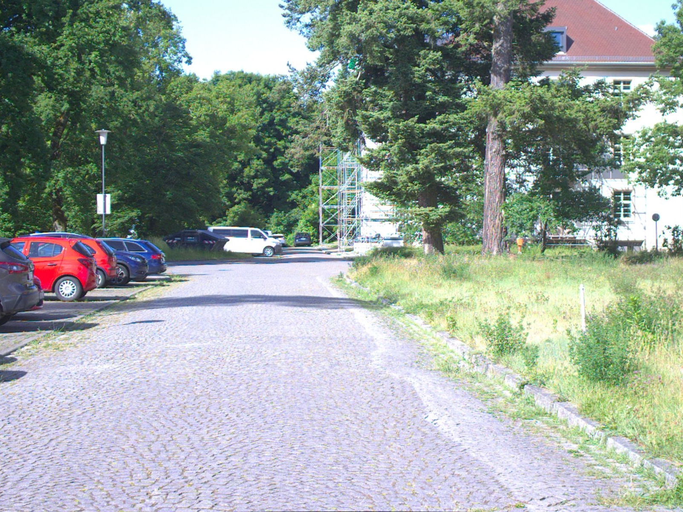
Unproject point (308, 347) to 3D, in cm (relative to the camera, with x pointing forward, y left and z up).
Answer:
(1956, 44, -122)

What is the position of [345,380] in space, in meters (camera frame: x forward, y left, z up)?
(15.29, -0.04, -1.29)

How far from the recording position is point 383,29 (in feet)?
174

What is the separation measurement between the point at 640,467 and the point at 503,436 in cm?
153

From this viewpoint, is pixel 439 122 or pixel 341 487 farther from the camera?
pixel 439 122

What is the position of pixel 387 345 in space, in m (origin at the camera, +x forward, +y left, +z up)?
(20.37, -0.64, -1.24)

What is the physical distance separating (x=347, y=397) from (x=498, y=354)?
4480 millimetres

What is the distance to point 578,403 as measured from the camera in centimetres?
1282

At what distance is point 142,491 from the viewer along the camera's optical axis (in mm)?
8498

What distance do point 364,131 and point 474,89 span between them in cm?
456

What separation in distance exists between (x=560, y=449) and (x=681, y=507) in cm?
243

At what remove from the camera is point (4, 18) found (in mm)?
62561

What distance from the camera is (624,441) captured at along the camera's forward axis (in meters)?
10.7

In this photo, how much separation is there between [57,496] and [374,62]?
48983 mm

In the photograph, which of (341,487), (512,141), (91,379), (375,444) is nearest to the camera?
(341,487)

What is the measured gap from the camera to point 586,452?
10686 mm

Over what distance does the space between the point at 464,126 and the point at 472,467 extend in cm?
4663

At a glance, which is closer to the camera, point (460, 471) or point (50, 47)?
point (460, 471)

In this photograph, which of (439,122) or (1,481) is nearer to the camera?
(1,481)

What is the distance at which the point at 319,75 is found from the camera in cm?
6095

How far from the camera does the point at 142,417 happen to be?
12059 millimetres

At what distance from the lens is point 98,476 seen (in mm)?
9158

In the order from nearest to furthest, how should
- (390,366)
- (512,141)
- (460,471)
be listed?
(460,471) → (390,366) → (512,141)
